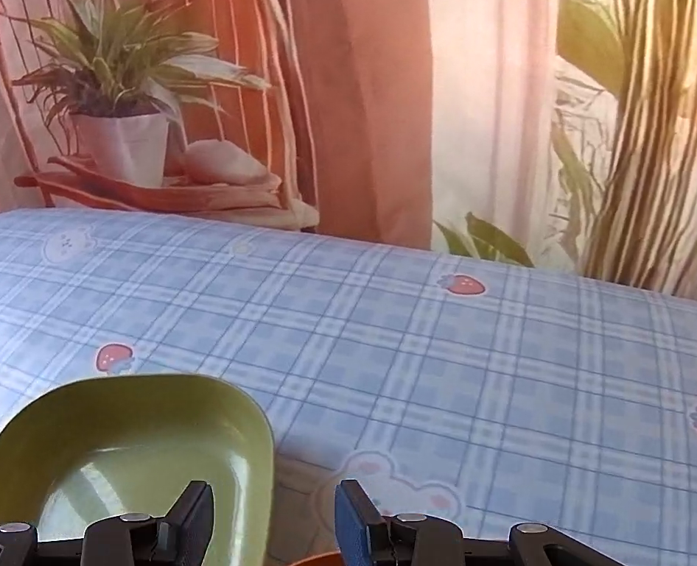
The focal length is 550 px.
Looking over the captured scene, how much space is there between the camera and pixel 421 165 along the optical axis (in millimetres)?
452

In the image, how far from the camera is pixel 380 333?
320mm

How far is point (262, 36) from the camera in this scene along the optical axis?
424 mm

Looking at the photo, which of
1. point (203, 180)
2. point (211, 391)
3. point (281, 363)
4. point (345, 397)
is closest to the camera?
point (211, 391)

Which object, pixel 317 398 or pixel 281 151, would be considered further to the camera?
pixel 281 151

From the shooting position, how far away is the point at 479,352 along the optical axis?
0.30 m

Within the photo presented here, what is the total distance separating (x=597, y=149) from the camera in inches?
14.71

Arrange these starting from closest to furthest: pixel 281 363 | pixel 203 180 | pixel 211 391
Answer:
pixel 211 391
pixel 281 363
pixel 203 180

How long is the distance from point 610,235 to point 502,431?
0.23m

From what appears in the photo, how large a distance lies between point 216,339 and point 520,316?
0.18 meters

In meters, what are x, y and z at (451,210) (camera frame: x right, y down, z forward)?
(0.088, -0.062, 0.464)

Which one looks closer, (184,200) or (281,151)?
(281,151)

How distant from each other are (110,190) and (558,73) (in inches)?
19.20

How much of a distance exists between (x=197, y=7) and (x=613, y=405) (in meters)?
0.43

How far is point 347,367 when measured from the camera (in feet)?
0.98

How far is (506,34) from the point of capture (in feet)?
1.17

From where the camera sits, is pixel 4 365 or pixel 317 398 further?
pixel 4 365

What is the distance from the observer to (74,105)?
0.54 meters

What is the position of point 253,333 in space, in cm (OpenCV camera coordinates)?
(-5.7, 3.0, 32.4)

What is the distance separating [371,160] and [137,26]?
252 mm

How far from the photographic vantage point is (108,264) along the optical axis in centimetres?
39.8

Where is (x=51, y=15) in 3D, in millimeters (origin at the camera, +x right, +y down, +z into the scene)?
(-295, -297, 472)

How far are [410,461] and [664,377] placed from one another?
16.1cm
